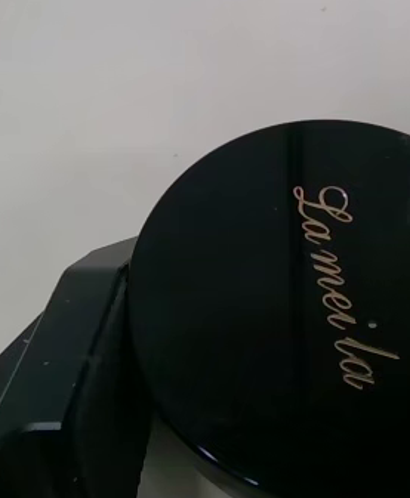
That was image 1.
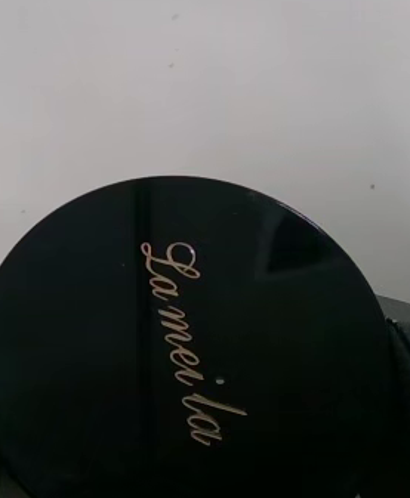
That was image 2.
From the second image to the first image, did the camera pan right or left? left
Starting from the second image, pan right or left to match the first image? left
